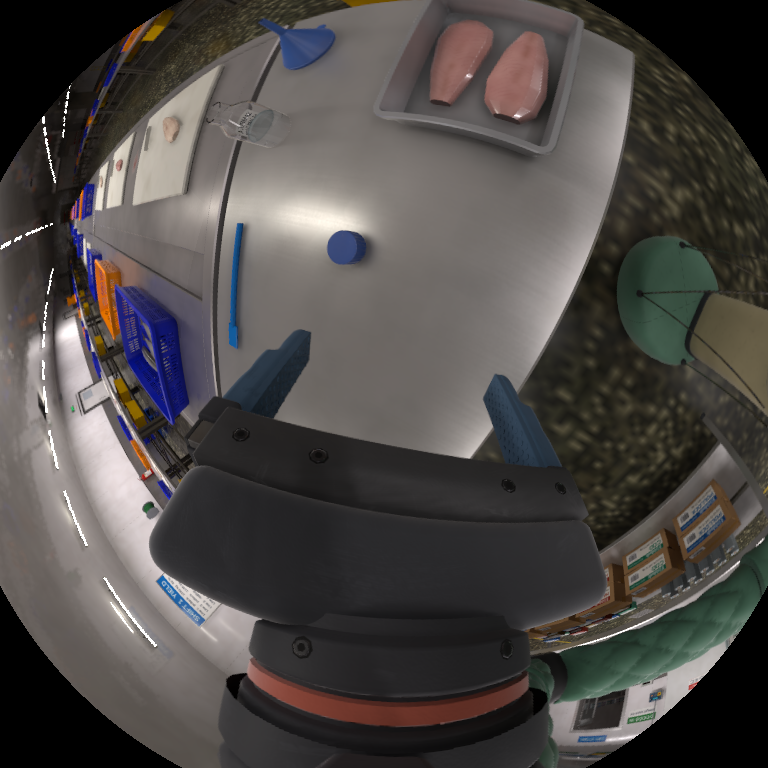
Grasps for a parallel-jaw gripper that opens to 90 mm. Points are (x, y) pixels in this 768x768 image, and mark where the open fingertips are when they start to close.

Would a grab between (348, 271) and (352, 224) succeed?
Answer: Yes

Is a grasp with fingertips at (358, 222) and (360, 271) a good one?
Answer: Yes

